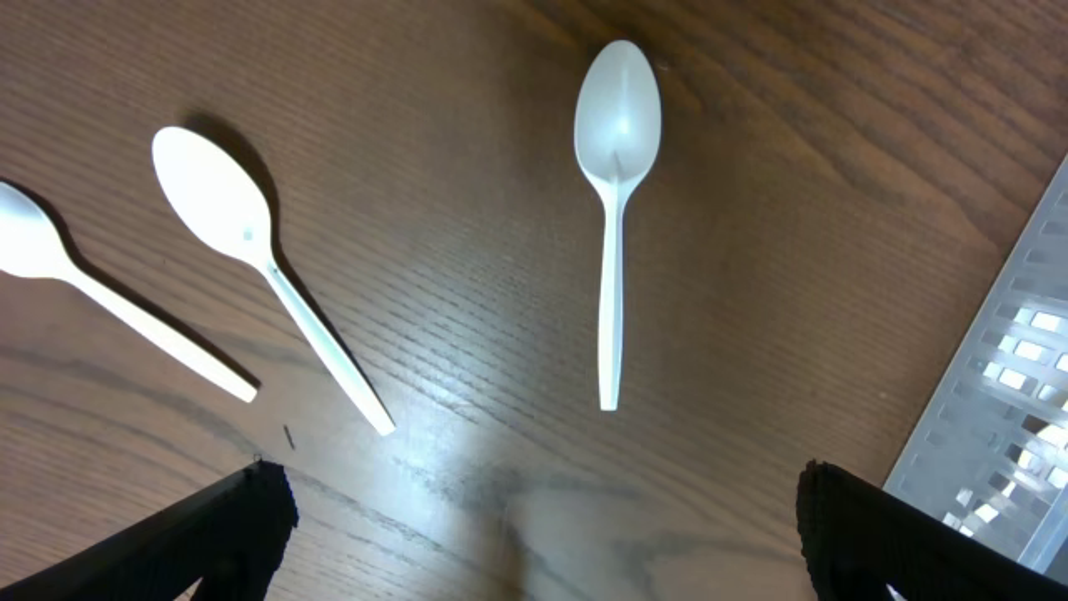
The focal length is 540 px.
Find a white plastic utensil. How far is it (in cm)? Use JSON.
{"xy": [618, 114], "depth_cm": 23.4}
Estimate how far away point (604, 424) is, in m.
0.275
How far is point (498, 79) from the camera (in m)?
0.241
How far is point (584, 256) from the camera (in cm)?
25.7
